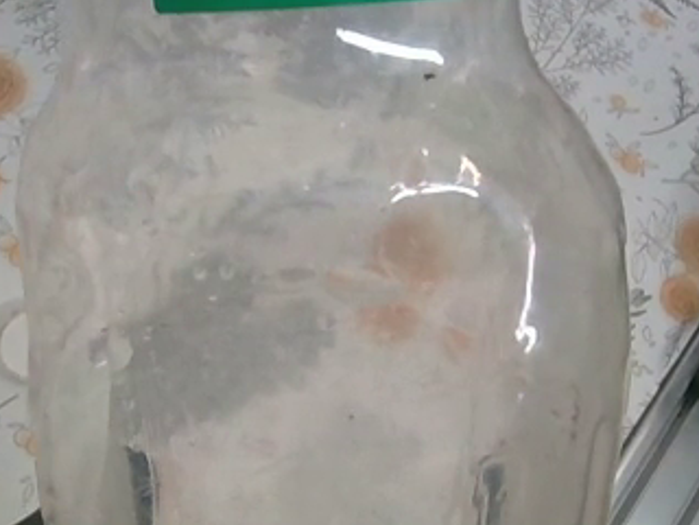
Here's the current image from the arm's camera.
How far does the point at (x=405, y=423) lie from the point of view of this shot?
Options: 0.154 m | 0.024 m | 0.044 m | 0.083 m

0.083 m

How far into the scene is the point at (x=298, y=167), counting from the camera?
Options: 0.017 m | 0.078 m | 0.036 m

0.078 m

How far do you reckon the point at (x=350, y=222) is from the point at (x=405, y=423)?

0.020 m

